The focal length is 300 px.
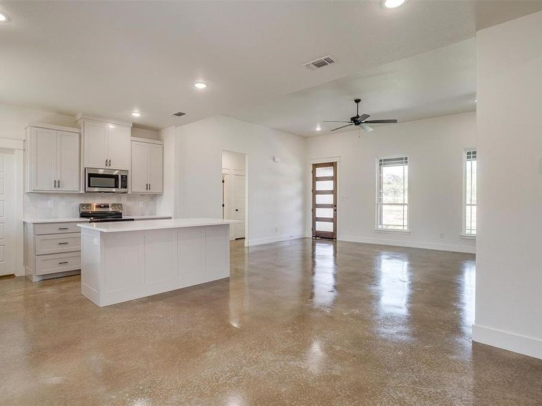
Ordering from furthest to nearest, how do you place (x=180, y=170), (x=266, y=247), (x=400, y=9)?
(x=266, y=247)
(x=180, y=170)
(x=400, y=9)

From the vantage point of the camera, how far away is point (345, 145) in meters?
8.76

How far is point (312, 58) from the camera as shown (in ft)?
10.4

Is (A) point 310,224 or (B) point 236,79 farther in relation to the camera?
(A) point 310,224

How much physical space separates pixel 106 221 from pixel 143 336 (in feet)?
9.13

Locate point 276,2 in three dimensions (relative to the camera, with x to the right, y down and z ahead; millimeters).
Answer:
(35, -1519, 2254)

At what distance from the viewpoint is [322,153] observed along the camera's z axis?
9246 mm

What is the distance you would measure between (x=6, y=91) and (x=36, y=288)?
2.74m

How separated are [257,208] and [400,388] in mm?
6165

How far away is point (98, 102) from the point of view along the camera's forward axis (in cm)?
436

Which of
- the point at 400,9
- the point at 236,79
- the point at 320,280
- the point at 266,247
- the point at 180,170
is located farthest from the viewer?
the point at 266,247

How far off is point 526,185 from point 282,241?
6.36 m

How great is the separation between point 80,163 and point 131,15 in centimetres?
341

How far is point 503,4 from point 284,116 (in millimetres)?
4928

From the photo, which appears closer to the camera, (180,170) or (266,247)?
(180,170)

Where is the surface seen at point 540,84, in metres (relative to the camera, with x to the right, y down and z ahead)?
(2.08, -0.91, 2.40)

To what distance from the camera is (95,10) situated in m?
2.28

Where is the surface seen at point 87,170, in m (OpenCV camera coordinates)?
(-3.14, -0.55, 4.93)

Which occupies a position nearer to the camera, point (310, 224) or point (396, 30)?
point (396, 30)

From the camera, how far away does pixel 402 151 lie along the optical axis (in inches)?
308

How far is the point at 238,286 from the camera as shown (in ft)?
13.5

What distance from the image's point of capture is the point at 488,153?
261cm

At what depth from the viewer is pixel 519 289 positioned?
8.09 ft
